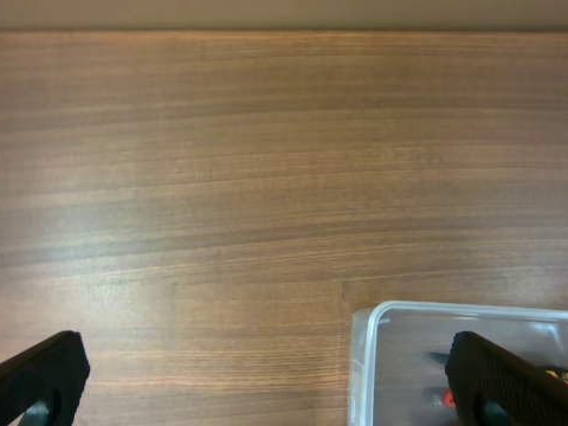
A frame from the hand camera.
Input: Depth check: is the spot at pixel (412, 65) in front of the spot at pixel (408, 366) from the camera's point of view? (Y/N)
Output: N
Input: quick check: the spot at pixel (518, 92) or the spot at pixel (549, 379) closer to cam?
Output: the spot at pixel (549, 379)
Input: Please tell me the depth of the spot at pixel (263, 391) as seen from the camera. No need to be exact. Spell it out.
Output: three hundred sixty-two millimetres
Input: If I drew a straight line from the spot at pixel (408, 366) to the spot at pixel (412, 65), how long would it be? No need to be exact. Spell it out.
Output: three hundred twenty-four millimetres
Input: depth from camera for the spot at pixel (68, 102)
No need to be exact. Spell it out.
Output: four hundred ten millimetres
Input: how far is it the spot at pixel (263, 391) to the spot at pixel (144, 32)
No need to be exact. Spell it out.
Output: four hundred five millimetres
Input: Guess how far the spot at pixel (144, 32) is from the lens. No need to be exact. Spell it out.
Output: four hundred thirty-one millimetres
